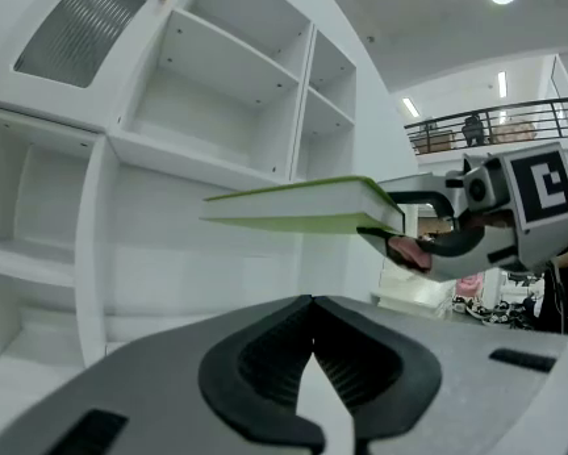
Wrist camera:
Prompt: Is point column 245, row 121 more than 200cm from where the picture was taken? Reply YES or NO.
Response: NO

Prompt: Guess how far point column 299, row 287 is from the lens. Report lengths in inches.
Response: About 33.1in

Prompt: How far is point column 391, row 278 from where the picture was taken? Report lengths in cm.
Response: About 128.5cm

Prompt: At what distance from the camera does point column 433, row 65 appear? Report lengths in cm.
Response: About 259.2cm

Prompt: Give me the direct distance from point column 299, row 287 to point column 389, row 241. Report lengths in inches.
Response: About 28.4in

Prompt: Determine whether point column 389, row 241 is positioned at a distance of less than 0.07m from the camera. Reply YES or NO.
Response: NO

